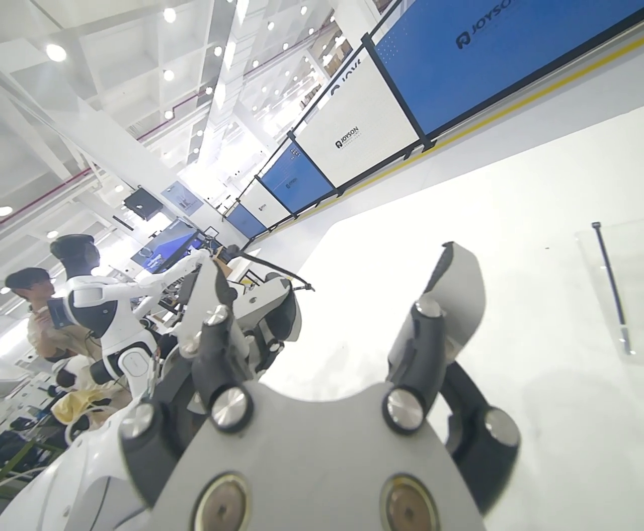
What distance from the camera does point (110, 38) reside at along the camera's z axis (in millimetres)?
3646

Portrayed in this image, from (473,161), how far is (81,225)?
254.19 inches

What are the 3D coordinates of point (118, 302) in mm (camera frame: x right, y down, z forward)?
(-1234, 292, 1320)

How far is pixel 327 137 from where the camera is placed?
271.7cm

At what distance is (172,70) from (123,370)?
223.59 inches

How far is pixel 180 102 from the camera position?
16.457ft

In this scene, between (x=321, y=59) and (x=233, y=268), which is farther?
(x=321, y=59)

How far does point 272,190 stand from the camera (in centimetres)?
388.5

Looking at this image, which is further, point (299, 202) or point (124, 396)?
point (299, 202)

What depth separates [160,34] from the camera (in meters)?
3.906

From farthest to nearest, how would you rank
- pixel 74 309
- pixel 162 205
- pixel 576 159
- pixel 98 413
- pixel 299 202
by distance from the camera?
1. pixel 162 205
2. pixel 299 202
3. pixel 98 413
4. pixel 74 309
5. pixel 576 159

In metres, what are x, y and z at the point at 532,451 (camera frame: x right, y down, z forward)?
(0.141, 0.136, 0.155)

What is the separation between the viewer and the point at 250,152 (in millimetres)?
5506

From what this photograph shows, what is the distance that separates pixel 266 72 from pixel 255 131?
1253 millimetres

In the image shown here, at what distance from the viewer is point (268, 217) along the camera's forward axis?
4.510 metres

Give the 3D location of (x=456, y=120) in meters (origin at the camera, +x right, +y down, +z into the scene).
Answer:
(1.156, -1.192, 2.027)

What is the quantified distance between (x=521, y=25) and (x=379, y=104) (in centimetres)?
105.4

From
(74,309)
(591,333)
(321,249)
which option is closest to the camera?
(591,333)

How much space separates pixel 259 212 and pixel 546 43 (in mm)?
4138

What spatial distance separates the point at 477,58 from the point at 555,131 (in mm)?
861

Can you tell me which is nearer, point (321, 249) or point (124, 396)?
point (321, 249)

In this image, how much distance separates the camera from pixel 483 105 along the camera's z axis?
1.869 metres

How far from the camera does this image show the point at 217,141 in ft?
17.843
